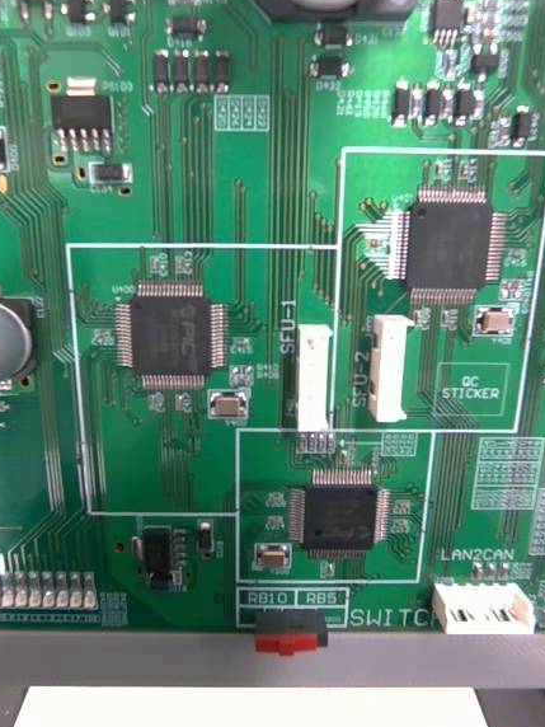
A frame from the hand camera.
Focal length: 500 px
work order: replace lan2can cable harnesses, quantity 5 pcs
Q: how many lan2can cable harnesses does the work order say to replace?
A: the work order says to replace 5 pcs.
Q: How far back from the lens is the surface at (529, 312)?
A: 6.2 centimeters.
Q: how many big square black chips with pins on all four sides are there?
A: there are three of them.
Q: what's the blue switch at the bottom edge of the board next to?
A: the switch there is actually black and red, not blue, and it's next to the printed word switch.
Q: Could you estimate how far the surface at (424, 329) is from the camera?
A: 6.3 centimeters from the camera.
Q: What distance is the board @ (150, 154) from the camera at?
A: Approximately 5.7 centimeters.
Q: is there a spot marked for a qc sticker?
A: yes, there's a printed outline labelled qc sticker on the right side.
